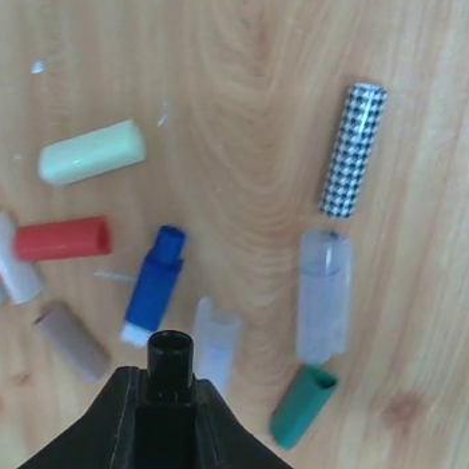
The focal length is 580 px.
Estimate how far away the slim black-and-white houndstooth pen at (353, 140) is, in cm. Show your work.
Real size ≈ 3.5 cm
Edge pixels: (332, 217), (370, 83)
Apparent size = √((370 - 332)² + (217 - 83)²) = 139 px
Distance = focal length · real size / apparent size = 580 · 3.5 / 139 = 14.6 cm
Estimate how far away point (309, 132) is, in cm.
16.1
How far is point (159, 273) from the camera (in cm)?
17.9
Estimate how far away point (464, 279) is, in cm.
17.1
